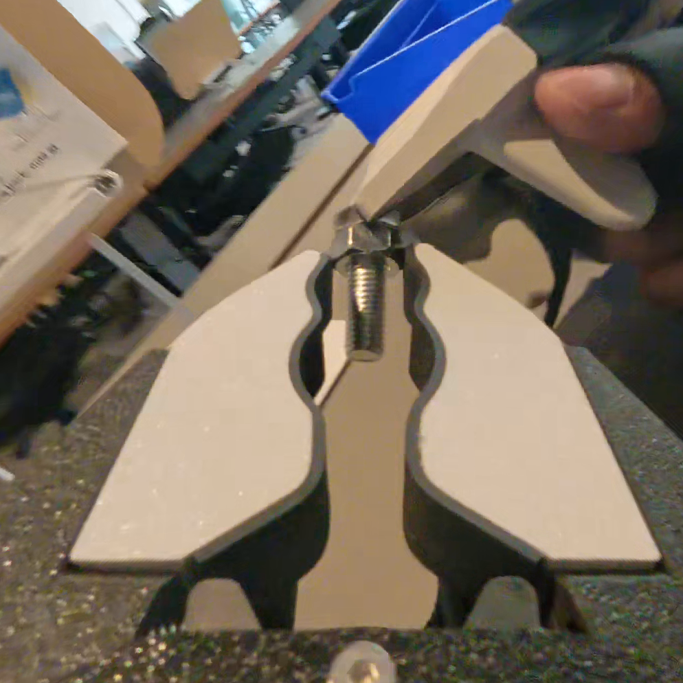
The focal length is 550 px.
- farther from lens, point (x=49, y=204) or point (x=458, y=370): point (x=49, y=204)
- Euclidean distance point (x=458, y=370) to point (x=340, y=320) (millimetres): 284
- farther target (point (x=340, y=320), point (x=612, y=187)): point (x=340, y=320)
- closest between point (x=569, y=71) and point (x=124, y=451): point (x=124, y=451)
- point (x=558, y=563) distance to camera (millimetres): 63
